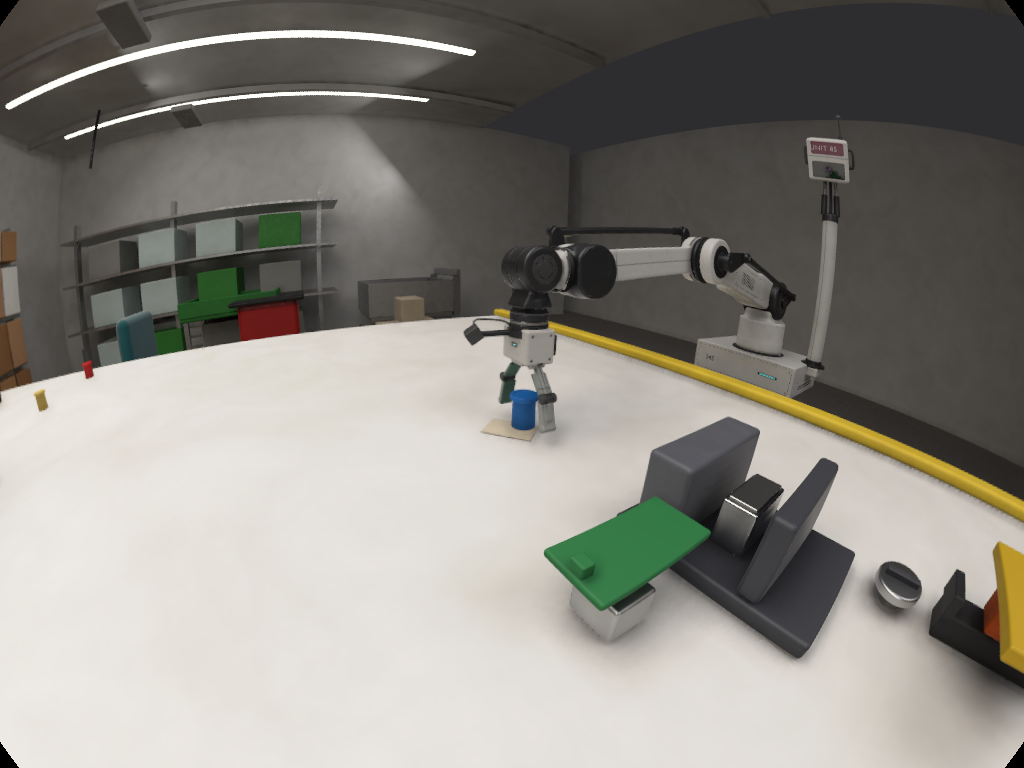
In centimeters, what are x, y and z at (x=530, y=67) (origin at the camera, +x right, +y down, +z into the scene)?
(22.1, -377.6, 337.9)

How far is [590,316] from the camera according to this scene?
301.90 inches

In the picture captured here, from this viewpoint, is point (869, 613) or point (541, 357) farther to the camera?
point (541, 357)

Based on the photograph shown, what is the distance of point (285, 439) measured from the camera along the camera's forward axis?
0.563m

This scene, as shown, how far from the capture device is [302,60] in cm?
261.5

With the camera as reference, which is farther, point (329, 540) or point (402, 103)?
point (402, 103)

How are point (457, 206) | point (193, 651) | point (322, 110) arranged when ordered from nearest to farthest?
point (193, 651)
point (322, 110)
point (457, 206)

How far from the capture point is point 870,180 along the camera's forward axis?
2621 mm

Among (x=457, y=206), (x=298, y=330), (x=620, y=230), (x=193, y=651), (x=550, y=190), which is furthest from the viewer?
(x=550, y=190)

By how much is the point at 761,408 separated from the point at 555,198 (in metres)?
7.177

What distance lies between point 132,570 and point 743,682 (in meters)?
0.613

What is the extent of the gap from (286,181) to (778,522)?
6.358 m

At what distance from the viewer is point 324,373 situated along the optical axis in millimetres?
912

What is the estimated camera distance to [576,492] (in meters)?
0.473

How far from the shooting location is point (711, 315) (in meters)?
5.273

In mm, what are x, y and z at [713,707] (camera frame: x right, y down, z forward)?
(152, 244, 180)

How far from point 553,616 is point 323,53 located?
4.894m

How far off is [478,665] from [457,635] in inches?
1.37

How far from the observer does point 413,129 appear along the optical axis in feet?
16.741

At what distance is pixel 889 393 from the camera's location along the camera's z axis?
9.736 feet

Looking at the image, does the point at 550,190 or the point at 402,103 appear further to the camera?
the point at 550,190

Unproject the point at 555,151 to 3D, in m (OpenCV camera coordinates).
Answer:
(0.871, -4.657, 6.527)

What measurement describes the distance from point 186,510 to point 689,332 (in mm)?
6392
